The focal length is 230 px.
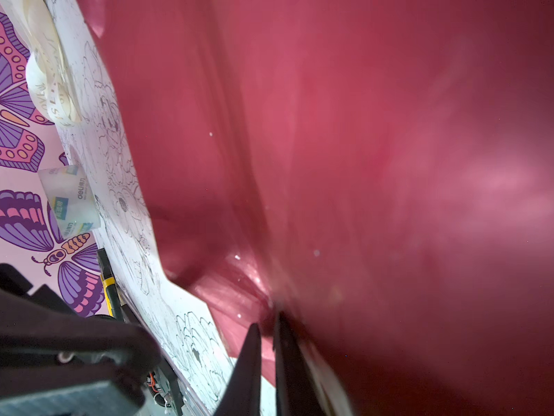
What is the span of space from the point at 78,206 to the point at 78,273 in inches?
11.64

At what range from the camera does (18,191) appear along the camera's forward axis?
435mm

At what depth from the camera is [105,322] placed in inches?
2.98

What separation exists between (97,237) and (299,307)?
0.50m

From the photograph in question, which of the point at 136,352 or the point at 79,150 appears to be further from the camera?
the point at 79,150

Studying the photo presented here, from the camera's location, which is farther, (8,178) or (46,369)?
(8,178)

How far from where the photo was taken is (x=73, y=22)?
6.79 inches

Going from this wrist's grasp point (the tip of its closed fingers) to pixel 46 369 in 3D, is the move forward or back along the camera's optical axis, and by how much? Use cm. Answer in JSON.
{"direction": "back", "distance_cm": 3.1}

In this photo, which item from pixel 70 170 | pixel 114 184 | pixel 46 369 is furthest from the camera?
pixel 70 170

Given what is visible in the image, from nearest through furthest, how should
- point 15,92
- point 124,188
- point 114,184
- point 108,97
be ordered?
point 108,97 → point 124,188 → point 114,184 → point 15,92

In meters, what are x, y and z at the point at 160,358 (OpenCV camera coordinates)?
(-0.038, 0.046, 0.076)

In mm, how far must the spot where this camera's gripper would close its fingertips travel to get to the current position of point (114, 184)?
223

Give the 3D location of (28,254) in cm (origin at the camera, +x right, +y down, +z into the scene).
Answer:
(-51.2, 9.0, 45.9)

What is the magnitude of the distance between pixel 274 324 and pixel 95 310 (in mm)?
680

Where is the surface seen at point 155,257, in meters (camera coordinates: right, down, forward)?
(-0.107, 0.041, 0.203)

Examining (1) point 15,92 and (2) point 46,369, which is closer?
(2) point 46,369

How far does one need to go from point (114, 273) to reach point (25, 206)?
23.1cm

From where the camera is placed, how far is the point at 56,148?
0.47m

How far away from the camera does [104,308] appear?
0.58 meters

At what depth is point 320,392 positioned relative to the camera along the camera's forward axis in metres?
0.09

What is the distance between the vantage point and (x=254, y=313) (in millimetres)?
111

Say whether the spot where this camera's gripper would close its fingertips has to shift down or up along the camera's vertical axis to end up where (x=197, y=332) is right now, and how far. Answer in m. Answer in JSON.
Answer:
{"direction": "down", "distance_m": 0.043}

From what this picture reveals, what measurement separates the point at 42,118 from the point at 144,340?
0.61m

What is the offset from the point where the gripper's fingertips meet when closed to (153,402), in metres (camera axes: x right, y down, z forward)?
(-0.165, 0.202, 0.225)

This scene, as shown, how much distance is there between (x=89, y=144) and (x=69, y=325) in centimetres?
26.3

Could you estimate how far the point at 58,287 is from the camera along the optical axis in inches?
19.82

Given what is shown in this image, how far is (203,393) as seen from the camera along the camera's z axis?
22.3 centimetres
